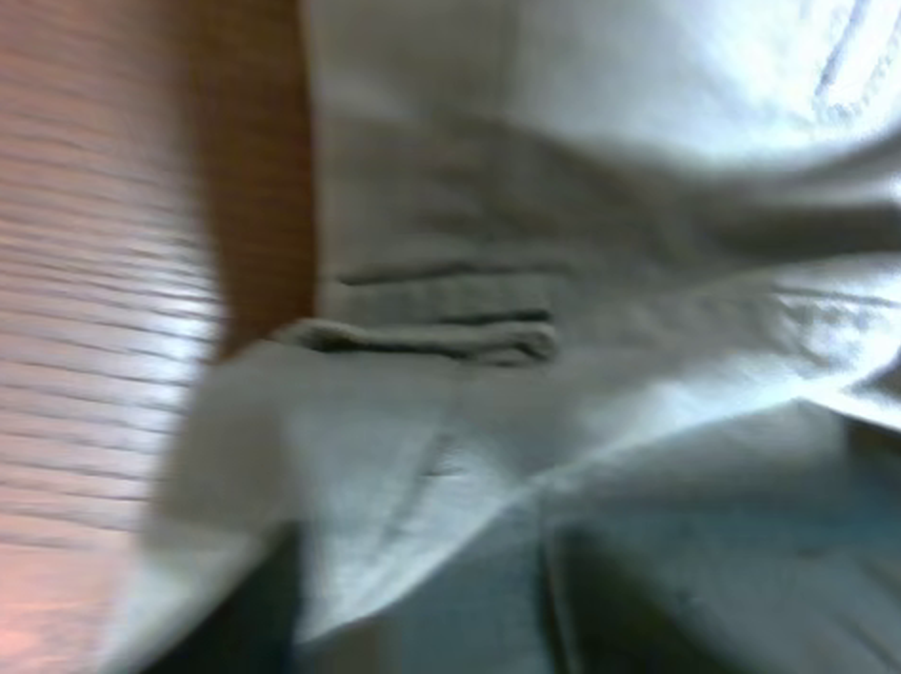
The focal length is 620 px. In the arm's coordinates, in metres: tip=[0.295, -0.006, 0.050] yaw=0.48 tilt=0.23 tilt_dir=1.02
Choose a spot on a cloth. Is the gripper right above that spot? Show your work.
Cloth: pixel (595, 172)
Going straight down, the gripper lands at: (385, 387)
Gap right in the image: about 0.045 m
Gap up in the image: about 0.052 m
Image right, in the arm's axes = (cos(yaw), sin(yaw)) = (cos(0.48), sin(0.48)) = (0.887, 0.462)
Image up, in the arm's axes = (-sin(yaw), cos(yaw)) = (-0.462, 0.887)
Move = gap right * image right + gap up * image up = 0.045 * (0.887, 0.462) + 0.052 * (-0.462, 0.887) = (0.016, 0.067) m
New position = tip + move = (0.295, -0.006) + (0.016, 0.067) = (0.311, 0.061) m
Distance to move = sqrt(0.016^2 + 0.067^2) = 0.069 m
Lined up (within 0.02 m)? 0.069 >= 0.02, so no
